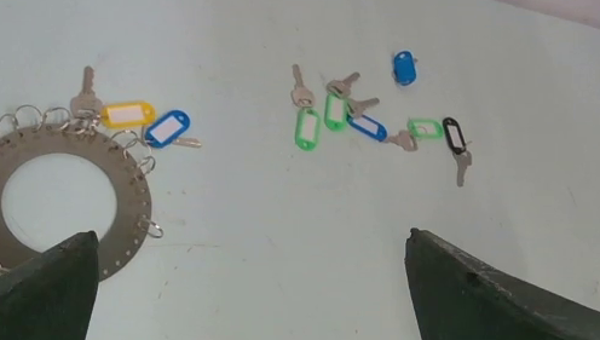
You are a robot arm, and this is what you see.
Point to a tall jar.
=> I'd need a view that shows the tall jar, and this one doesn't.
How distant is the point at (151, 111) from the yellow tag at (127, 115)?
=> In the real scene, the yellow tag at (127, 115) and the point at (151, 111) are separated by 2.2 cm, point to point.
